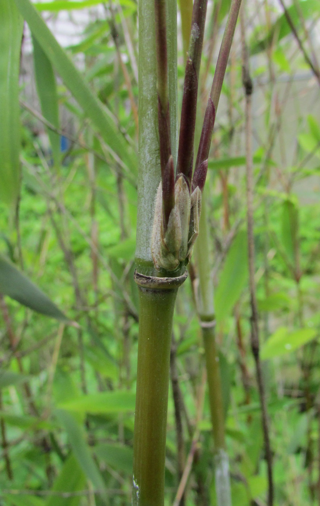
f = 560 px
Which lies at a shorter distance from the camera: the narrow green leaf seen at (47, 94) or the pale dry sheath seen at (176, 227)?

pale dry sheath

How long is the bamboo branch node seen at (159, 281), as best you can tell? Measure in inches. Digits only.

0.5

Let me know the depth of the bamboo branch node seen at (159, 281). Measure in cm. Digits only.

14.2

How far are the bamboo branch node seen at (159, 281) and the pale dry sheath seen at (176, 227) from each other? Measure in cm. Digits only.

1.6

